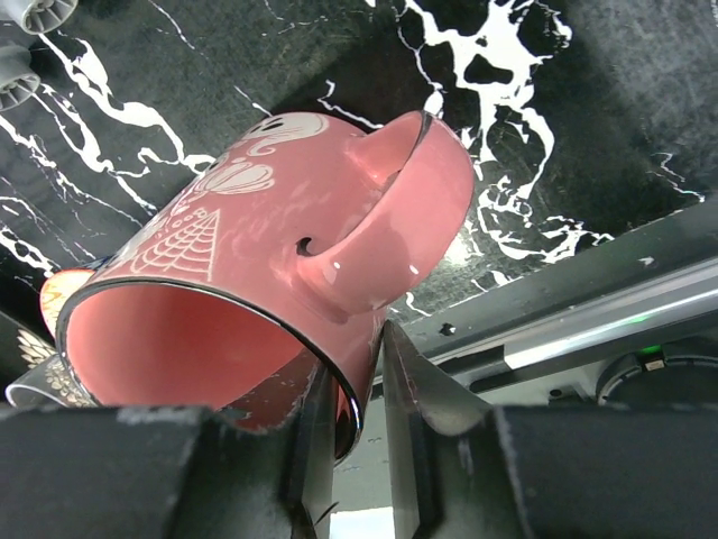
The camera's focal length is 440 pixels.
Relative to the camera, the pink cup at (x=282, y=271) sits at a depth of 10.1 cm.
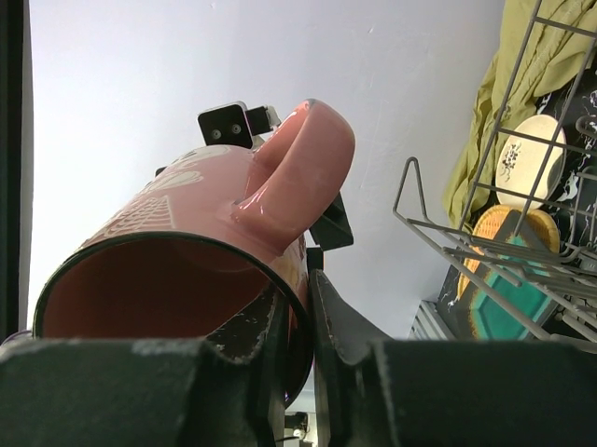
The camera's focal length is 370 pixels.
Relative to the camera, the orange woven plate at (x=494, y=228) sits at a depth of 59.7 cm.
